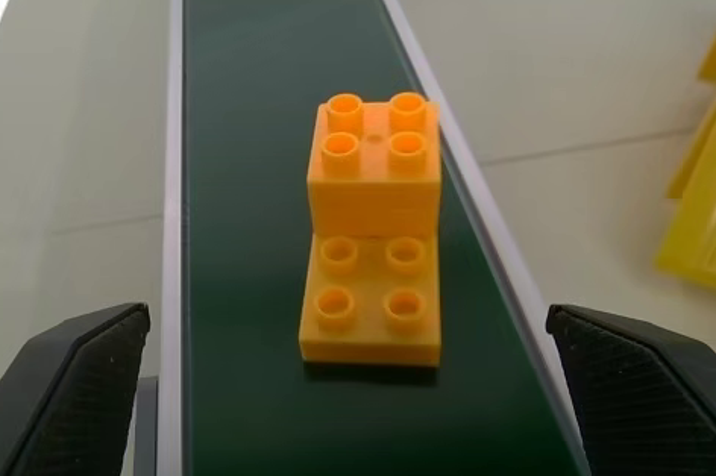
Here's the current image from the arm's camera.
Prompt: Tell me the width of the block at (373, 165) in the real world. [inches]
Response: 1.1

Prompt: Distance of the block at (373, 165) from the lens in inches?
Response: 5.2

